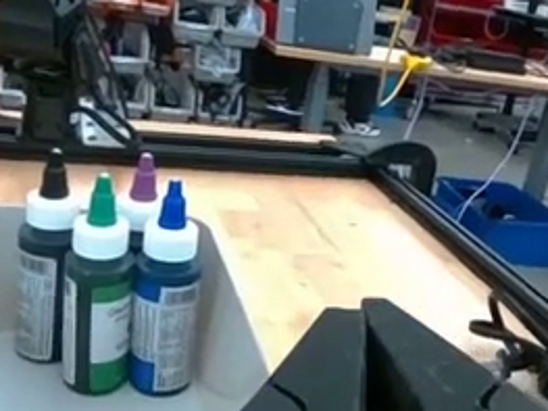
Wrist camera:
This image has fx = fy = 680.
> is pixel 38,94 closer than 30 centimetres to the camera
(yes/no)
no
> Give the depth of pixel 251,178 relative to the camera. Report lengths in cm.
74.3
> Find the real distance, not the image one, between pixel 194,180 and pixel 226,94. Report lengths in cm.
163.5
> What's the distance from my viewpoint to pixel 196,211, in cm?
63.0
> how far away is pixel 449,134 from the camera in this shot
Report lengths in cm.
429.8
